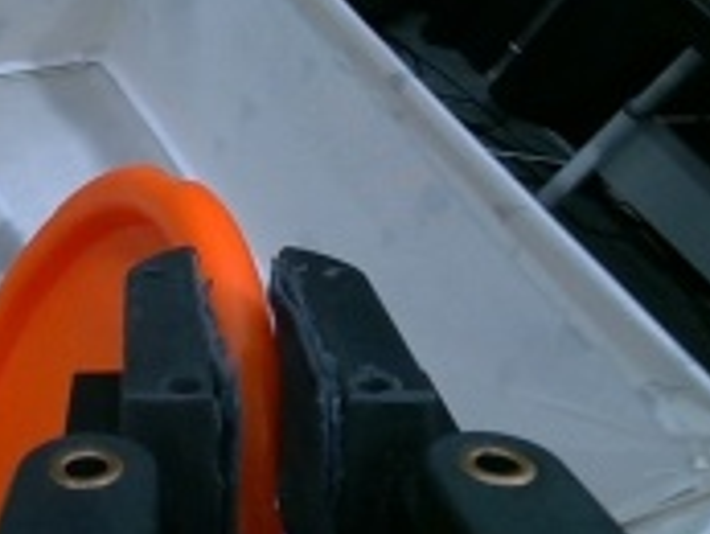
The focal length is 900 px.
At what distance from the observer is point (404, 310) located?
546mm

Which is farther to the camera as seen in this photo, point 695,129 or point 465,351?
point 695,129

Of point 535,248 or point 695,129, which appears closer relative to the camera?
point 535,248

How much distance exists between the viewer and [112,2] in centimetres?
61.8

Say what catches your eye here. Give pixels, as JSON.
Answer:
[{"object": "plate", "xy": [59, 363]}]

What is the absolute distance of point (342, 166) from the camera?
544 millimetres

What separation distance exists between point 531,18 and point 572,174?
551mm

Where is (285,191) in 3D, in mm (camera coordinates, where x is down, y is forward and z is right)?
(-49, 580, -46)

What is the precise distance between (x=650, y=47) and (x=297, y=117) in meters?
1.72

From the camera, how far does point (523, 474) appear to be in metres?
0.08

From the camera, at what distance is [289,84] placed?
55.2 centimetres

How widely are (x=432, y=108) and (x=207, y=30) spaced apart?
18.4cm

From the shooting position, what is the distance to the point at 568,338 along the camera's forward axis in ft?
1.59

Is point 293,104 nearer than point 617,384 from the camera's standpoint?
No

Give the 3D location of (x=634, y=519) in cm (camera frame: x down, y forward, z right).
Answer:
(12.2, 46.9, 13.1)

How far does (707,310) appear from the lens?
219.1 cm

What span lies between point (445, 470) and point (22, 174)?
530 mm

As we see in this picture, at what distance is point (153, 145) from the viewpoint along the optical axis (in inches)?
24.70
